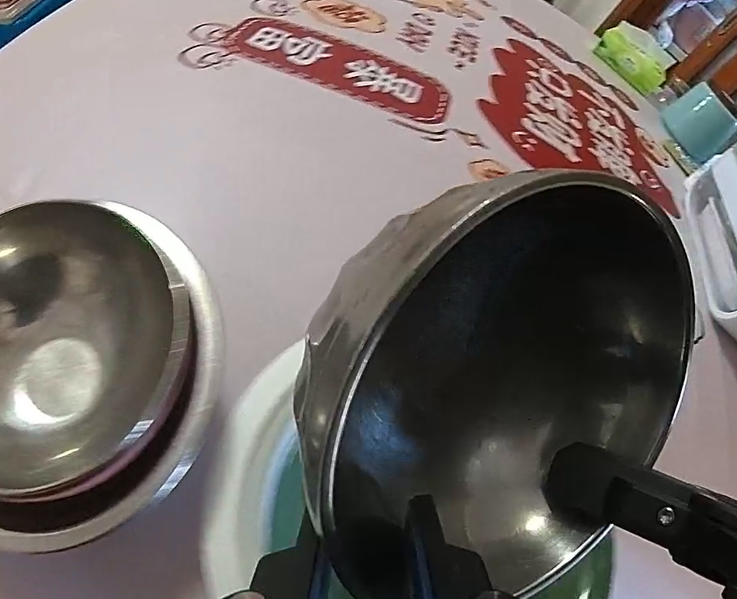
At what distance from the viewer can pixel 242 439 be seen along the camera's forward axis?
0.191 meters

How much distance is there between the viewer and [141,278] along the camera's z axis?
0.167 metres

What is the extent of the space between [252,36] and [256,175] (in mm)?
189

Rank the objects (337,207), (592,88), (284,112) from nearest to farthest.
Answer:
(337,207), (284,112), (592,88)

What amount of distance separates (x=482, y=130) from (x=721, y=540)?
397mm

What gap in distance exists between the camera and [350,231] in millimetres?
295

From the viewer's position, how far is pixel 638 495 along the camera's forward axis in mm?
106

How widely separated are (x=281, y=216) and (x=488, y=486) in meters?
0.202

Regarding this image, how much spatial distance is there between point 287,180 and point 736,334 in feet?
1.569

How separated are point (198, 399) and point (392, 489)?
0.272ft

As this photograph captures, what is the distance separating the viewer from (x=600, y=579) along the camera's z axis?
0.184 m

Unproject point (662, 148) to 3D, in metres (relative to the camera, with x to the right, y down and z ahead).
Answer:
(0.451, -0.258, 0.618)

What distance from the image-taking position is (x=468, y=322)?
0.130 metres

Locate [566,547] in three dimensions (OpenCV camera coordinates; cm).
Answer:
(6.7, 7.9, 13.1)

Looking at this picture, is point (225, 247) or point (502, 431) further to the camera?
point (225, 247)

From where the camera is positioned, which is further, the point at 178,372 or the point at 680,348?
the point at 178,372

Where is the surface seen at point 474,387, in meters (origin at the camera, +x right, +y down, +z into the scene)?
(0.031, 0.025, 0.136)

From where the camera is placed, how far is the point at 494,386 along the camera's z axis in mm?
137

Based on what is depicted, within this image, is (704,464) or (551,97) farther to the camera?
(551,97)

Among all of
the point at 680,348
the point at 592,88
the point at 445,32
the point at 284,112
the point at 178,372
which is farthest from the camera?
the point at 592,88

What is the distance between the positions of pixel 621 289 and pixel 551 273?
2.1cm

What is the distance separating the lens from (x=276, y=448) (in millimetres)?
182

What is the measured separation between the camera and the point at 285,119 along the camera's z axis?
331mm
